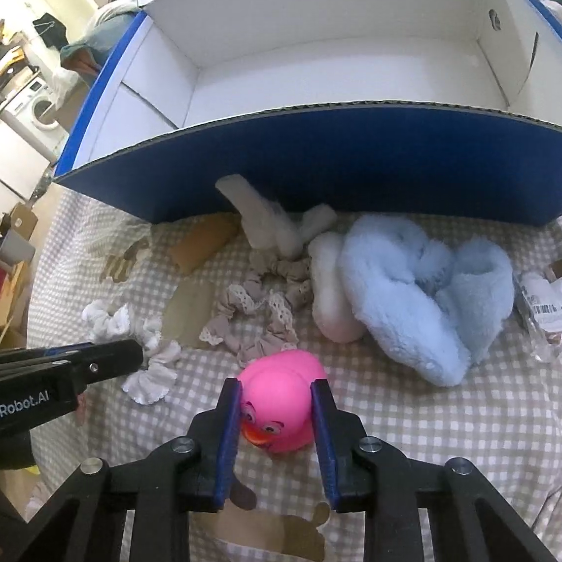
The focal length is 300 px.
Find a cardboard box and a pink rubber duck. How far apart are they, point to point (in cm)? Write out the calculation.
Cardboard box: at (382, 91), depth ≈ 19.5 cm
Pink rubber duck: at (275, 384), depth ≈ 10.8 cm
Offset in the image plane ≈ 23.0 cm
Depth offset = 19.5 − 10.8 = 8.7 cm
Total distance = √(offset in the image plane² + depth offset²) = √(23.0² + 8.7²) = 24.6 cm
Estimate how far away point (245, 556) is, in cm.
11.3
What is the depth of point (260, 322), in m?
0.18
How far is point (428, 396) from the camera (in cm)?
12.2
